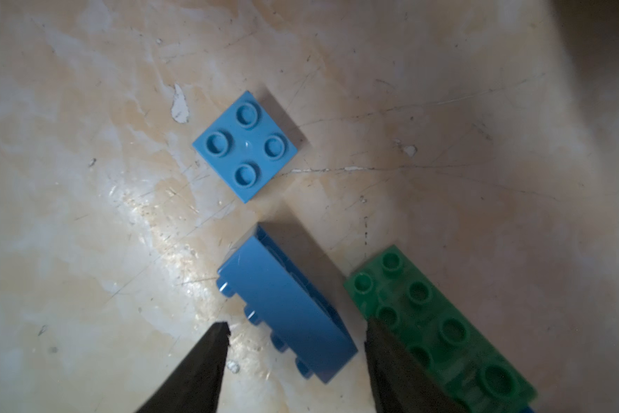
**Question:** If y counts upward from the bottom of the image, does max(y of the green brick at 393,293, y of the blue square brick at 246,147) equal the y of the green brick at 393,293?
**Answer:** no

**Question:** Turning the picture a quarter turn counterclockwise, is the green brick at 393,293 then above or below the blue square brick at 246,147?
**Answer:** above

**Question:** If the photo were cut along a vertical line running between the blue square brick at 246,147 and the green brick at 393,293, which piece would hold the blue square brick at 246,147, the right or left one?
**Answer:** left

